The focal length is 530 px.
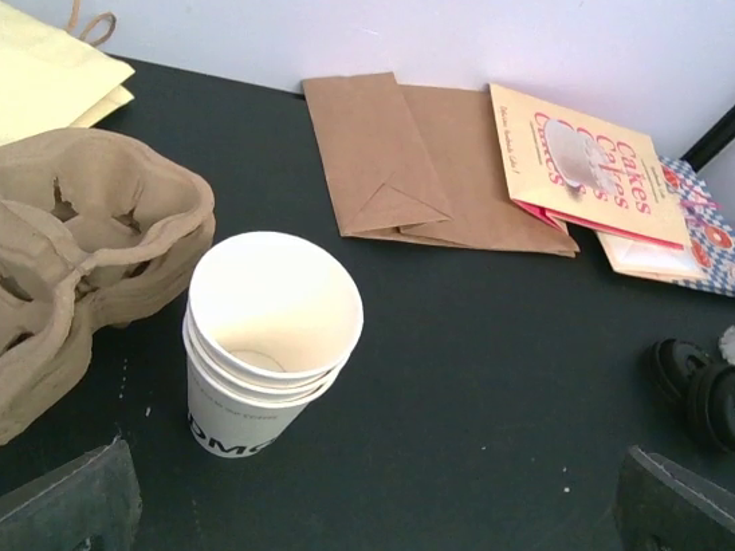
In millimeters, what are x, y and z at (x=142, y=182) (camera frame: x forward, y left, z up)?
(328, 138, 57)

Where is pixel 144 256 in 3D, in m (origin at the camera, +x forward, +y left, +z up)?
(0.272, 0.114, 0.010)

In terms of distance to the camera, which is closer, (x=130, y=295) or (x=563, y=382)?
(x=130, y=295)

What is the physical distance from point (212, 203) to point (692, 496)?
11.57 inches

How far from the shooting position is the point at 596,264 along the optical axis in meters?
0.646

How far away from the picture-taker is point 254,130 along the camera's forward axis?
0.568m

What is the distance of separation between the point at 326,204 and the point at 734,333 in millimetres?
513

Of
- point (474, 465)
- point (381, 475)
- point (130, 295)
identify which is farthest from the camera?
point (474, 465)

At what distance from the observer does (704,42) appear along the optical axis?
2.409ft

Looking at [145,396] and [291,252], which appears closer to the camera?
[291,252]

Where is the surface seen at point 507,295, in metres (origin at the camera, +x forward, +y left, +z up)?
(0.552, -0.147, -0.021)

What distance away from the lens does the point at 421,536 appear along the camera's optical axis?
0.360 m

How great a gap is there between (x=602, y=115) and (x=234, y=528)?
773 mm

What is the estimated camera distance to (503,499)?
401mm

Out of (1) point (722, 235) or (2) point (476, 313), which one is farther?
(1) point (722, 235)

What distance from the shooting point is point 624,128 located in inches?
30.30

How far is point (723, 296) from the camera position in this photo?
0.712 meters

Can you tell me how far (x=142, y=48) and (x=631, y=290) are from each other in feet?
2.078

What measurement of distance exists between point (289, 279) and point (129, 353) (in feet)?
0.477

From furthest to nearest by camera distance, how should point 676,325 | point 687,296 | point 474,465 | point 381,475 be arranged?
point 687,296 → point 676,325 → point 474,465 → point 381,475

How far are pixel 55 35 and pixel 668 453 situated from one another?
692 millimetres

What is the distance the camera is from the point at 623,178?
69.7 centimetres

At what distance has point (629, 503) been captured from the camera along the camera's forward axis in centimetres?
8.7
